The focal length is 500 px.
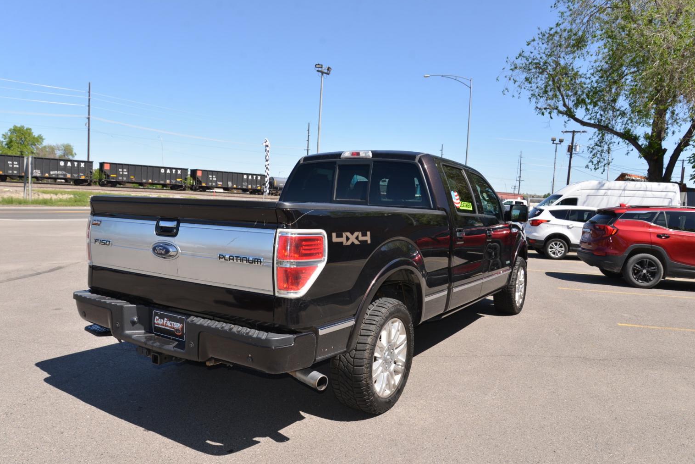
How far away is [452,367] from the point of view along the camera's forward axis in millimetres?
4893

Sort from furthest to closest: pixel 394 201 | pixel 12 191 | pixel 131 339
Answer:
1. pixel 12 191
2. pixel 394 201
3. pixel 131 339

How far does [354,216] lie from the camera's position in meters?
3.27

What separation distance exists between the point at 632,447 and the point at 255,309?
2663mm

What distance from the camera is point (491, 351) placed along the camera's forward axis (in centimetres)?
544

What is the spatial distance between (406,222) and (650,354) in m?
3.62

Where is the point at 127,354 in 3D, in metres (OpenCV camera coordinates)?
(-2.19, 1.21, 4.94)

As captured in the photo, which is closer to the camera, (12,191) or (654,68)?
(654,68)

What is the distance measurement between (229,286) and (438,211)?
2252 millimetres

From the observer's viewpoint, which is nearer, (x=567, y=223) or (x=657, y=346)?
(x=657, y=346)

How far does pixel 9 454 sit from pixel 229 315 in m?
1.54

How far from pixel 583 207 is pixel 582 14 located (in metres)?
12.8

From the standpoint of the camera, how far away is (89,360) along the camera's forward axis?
4714mm

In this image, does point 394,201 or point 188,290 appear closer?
point 188,290

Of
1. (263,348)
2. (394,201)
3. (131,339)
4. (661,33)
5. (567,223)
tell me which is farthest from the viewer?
(661,33)

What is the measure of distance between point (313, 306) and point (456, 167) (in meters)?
3.08

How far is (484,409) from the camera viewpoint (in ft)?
12.8

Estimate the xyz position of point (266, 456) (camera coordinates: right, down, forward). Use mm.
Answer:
(-503, 1395, 3105)

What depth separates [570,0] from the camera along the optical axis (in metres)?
23.6

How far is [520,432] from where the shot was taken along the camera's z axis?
3537mm

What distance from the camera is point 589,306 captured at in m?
8.07

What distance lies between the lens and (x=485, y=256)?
224 inches

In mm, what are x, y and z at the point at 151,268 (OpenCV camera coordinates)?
(-1371, 258, 3473)
